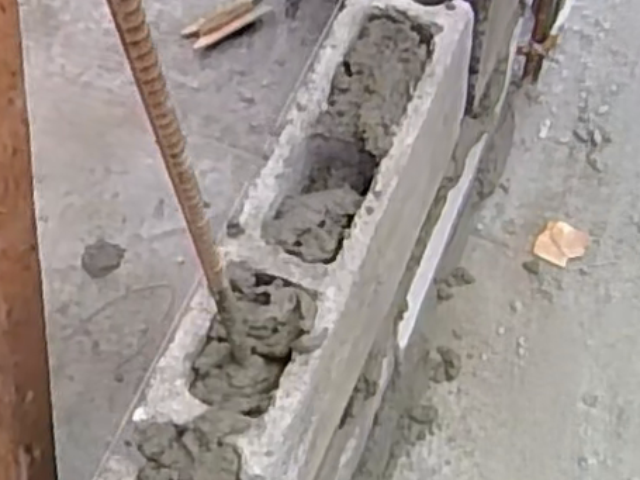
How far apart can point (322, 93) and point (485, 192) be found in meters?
0.51

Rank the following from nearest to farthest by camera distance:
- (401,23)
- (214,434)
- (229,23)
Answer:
(214,434)
(401,23)
(229,23)

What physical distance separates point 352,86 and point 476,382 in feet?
1.61

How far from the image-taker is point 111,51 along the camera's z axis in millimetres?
1292

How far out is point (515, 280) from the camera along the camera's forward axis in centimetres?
108.6

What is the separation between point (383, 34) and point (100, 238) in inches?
22.96

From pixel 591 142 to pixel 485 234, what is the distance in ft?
0.64

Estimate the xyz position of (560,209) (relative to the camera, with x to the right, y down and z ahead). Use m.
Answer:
(0.300, -0.039, 1.122)

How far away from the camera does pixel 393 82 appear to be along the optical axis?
65.8 cm

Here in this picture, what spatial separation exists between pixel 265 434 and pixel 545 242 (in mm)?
643

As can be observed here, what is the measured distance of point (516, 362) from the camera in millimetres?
1044

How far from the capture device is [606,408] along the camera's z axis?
100.7 centimetres

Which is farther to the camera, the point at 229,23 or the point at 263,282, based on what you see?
the point at 229,23

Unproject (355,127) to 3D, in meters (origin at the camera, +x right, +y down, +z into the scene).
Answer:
(0.025, -0.078, 0.641)

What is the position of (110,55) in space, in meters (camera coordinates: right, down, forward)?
(-0.289, -0.254, 1.293)

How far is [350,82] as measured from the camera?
0.66 metres

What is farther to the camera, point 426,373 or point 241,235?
point 426,373

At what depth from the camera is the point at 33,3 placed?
135.6cm

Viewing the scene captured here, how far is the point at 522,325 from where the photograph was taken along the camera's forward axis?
1061mm

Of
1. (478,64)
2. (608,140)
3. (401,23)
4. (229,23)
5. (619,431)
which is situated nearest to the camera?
(401,23)

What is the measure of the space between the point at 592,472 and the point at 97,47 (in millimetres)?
869

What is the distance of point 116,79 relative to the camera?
127.0 cm
